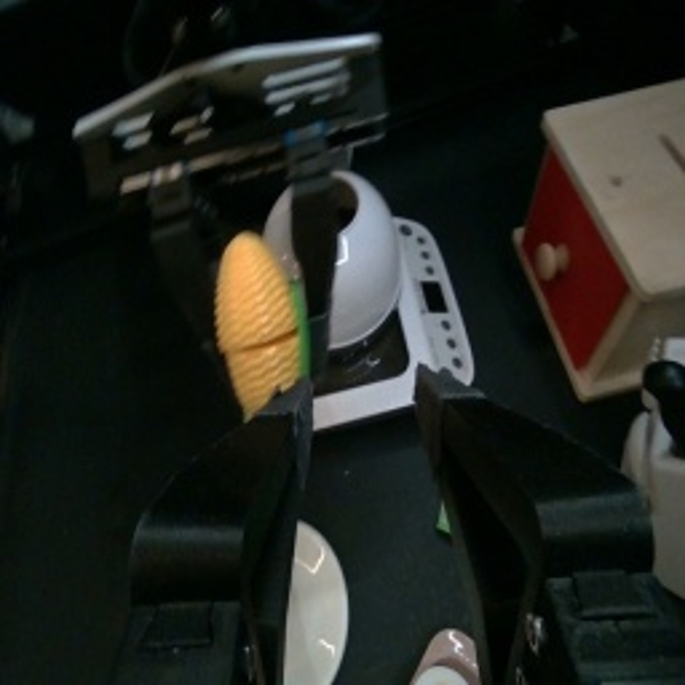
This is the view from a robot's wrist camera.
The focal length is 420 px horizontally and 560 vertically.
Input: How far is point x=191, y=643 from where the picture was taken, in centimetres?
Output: 6.7
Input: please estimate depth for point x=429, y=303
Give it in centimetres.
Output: 38.7
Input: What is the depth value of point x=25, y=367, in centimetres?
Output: 44.5
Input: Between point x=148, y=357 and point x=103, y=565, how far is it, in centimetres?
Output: 15.8
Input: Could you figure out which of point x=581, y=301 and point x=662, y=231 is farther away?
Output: point x=581, y=301
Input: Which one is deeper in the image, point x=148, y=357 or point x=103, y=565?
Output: point x=148, y=357
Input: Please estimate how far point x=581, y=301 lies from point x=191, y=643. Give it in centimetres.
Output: 35.3
